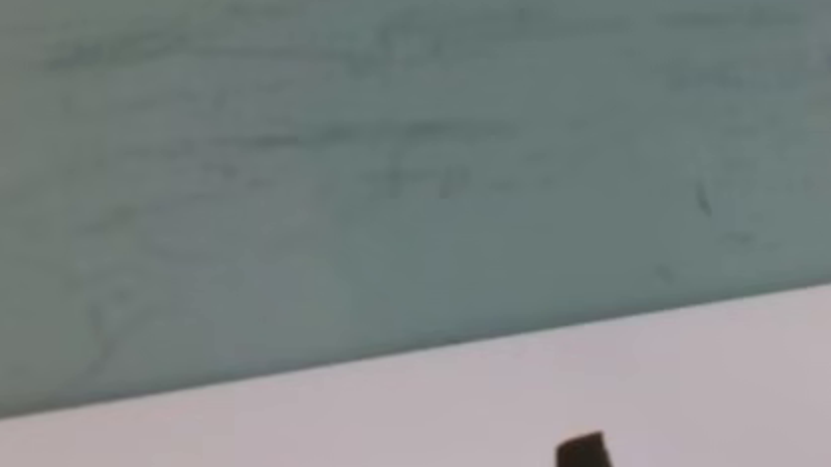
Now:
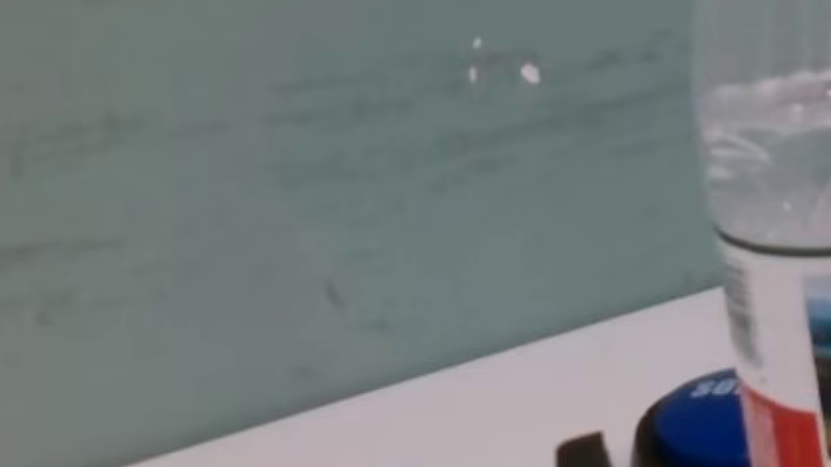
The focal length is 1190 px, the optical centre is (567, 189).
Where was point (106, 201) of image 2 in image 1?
[506, 87]
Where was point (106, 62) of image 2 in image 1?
out of view
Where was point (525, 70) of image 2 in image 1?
out of view
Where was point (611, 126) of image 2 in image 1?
out of view
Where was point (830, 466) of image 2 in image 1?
out of view
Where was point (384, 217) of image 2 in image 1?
[760, 131]
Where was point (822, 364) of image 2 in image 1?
out of view
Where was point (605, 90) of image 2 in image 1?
out of view
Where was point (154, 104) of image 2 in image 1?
out of view
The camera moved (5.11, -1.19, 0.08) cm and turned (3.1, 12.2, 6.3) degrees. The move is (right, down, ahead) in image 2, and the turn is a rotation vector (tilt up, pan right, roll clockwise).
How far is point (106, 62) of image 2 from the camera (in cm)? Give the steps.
In image 1: out of view, so can't triangulate
Depth by eye ≈ 46.8 cm
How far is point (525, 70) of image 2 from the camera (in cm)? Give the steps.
In image 1: out of view, so can't triangulate
Depth by eye ≈ 53.2 cm
